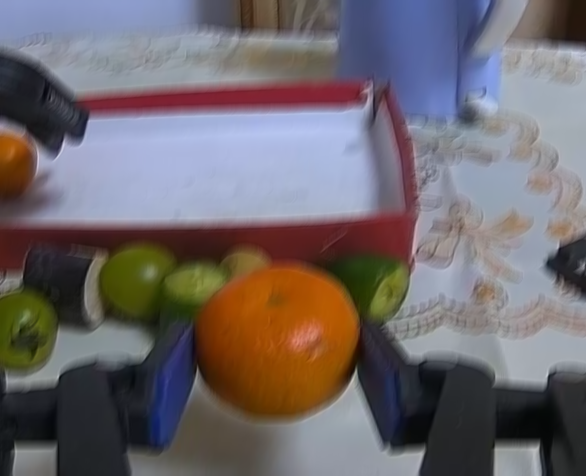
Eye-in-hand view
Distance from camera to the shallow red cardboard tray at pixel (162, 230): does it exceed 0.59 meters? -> no
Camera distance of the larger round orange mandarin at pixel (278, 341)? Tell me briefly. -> Depth: 0.129 meters.
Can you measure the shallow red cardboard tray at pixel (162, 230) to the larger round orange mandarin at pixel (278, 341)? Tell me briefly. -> Somewhere around 0.162 meters.
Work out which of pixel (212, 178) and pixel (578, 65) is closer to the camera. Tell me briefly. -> Should be pixel (212, 178).
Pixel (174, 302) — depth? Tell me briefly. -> About 0.244 meters.
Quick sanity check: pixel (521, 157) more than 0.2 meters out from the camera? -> yes
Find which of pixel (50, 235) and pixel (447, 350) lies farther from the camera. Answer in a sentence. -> Pixel (50, 235), it's more distant.
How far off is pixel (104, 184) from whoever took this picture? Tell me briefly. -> Around 0.386 meters.
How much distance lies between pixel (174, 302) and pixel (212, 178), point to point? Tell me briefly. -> Roughly 0.157 meters in a straight line.
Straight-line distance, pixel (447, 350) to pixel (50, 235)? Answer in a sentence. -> They're about 0.199 meters apart.
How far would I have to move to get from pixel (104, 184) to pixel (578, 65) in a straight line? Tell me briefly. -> Best guess: 0.537 meters.
